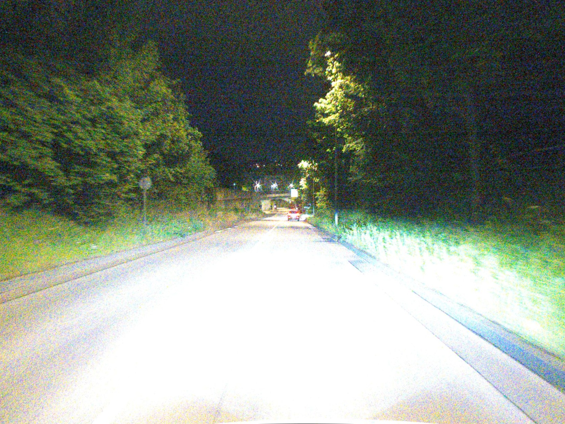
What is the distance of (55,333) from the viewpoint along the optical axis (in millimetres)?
7203

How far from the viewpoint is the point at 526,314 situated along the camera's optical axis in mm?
6570

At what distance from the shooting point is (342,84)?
108ft

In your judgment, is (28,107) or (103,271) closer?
(103,271)

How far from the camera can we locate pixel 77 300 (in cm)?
970

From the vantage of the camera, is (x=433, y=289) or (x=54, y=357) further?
(x=433, y=289)

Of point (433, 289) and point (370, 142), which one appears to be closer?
point (433, 289)

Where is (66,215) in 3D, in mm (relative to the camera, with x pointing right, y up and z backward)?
(-7681, -125, -20603)

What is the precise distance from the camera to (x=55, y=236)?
16.1 m

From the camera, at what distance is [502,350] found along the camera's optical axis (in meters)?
6.18

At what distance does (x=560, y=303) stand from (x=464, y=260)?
4193mm

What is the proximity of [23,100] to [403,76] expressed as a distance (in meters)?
10.2

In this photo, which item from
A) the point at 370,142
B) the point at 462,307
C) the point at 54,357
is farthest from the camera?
the point at 370,142

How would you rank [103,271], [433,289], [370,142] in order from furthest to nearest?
[370,142], [103,271], [433,289]

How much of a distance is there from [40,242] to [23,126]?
296 cm

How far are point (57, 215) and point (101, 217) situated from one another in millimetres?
2457

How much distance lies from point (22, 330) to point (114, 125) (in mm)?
11787

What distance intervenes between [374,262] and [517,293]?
8.39 m

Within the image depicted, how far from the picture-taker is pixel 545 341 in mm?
5691

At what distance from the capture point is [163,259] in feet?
58.0

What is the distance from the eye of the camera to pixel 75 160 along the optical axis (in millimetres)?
18569

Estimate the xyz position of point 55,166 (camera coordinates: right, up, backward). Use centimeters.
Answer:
(-619, 120, -1585)

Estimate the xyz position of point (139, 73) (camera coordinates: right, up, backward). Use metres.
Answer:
(-4.86, 4.50, -19.60)
